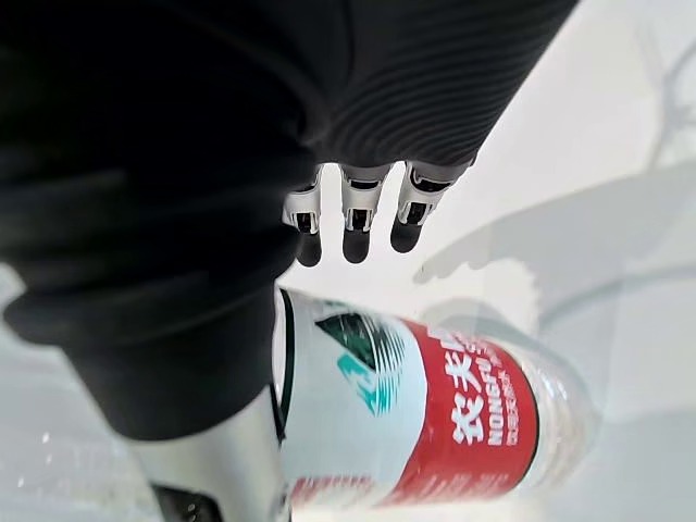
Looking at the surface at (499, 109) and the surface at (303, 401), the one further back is the surface at (303, 401).
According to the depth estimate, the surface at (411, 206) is 129 millimeters from the camera.
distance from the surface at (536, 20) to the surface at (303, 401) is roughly 95 millimeters
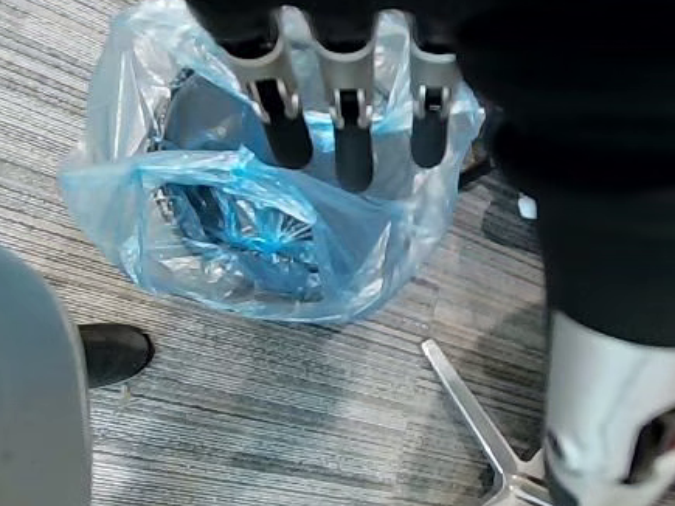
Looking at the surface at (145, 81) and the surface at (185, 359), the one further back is the surface at (185, 359).
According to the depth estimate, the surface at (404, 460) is 623 millimeters from the camera.
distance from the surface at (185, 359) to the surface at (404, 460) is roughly 311 millimeters
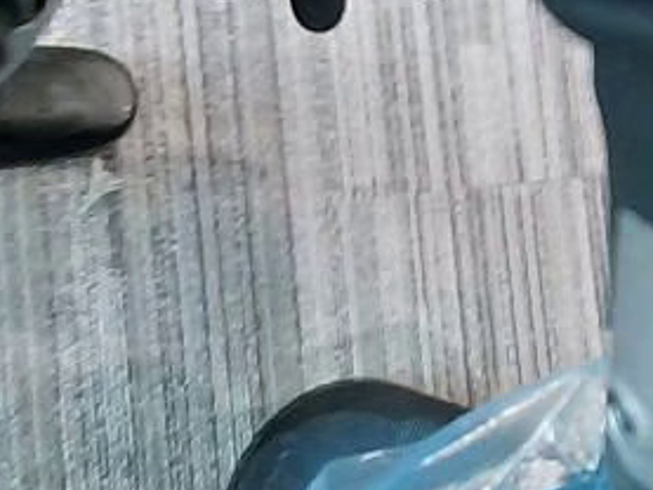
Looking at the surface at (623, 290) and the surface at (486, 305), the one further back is the surface at (486, 305).
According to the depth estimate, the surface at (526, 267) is 512 millimeters from the camera.
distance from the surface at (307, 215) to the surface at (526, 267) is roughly 166 millimeters
